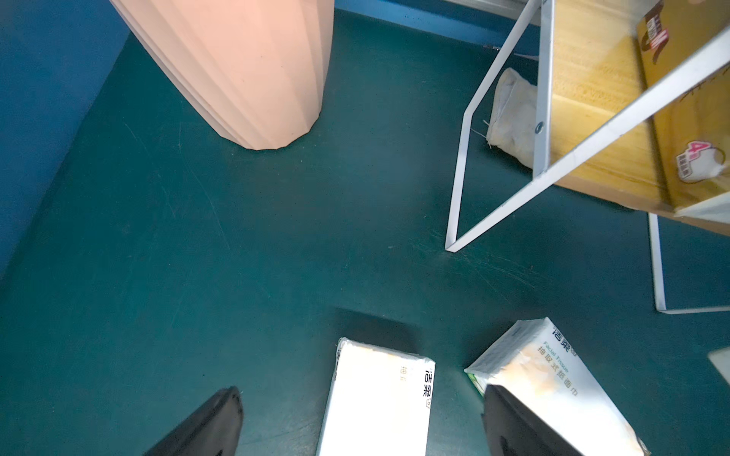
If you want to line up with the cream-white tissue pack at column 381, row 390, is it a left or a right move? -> Right
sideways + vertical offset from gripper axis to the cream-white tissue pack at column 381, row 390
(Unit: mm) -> 17 mm to the right, 118 mm down
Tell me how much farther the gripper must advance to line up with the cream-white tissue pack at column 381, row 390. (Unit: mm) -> 78 mm
